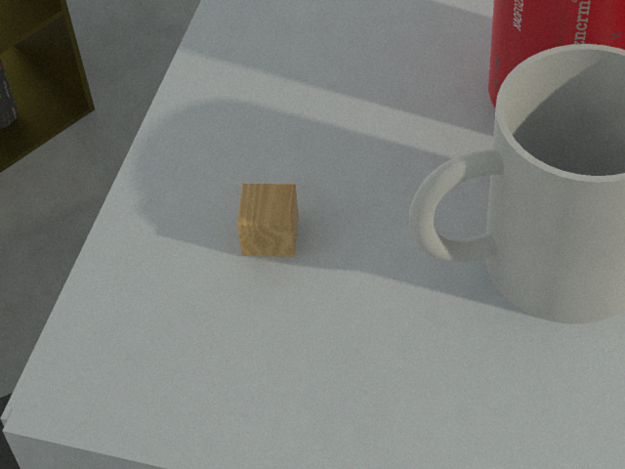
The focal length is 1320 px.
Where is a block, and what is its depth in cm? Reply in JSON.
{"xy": [268, 220], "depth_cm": 57.4}
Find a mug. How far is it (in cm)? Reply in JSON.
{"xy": [541, 206], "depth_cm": 50.9}
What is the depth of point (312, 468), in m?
0.53
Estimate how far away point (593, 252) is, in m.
0.52
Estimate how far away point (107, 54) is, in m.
2.44
